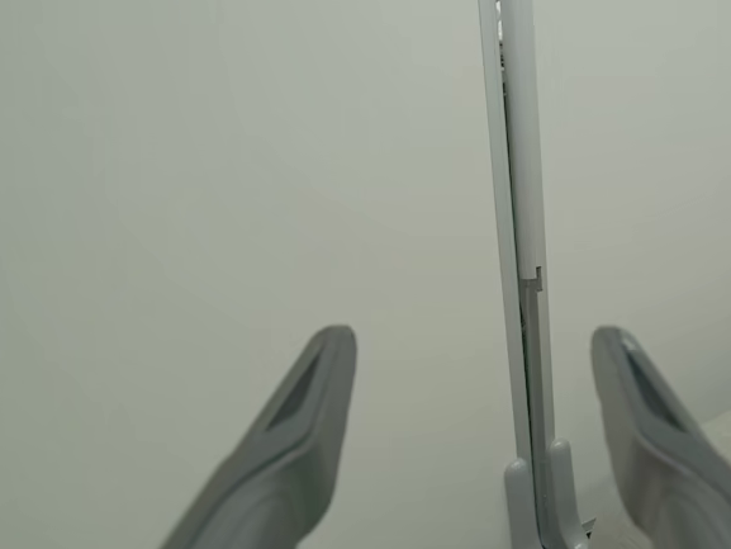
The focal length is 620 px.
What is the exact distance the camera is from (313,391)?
0.303 feet

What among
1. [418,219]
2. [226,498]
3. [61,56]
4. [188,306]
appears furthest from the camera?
[418,219]

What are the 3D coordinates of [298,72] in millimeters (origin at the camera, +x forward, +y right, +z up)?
(637, -62, 196)

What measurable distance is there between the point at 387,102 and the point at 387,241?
0.150 m

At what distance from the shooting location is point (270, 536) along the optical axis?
7.4 cm

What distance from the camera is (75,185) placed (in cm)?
57.5

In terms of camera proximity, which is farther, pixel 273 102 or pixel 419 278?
pixel 419 278

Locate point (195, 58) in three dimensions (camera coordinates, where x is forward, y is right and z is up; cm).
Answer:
(59.9, -14.7, 19.2)

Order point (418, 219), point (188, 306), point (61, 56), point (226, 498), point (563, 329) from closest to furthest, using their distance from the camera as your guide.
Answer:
1. point (226, 498)
2. point (61, 56)
3. point (188, 306)
4. point (418, 219)
5. point (563, 329)

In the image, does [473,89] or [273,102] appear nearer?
[273,102]

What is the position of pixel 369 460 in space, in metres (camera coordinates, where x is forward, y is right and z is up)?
(0.732, 0.006, -0.219)

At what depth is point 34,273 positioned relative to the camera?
0.572 metres

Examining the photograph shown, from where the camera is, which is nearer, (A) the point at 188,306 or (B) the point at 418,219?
(A) the point at 188,306

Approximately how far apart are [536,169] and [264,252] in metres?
0.358

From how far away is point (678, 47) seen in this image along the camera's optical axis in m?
0.832

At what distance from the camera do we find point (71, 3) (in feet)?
1.823

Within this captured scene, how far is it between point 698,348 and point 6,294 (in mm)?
946

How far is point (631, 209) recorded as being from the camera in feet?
2.787

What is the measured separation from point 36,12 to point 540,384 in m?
0.680

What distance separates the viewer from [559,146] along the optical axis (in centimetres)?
78.3

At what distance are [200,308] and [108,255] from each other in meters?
0.091

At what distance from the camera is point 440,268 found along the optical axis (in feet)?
2.426

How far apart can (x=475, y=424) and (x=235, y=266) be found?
36.8 centimetres
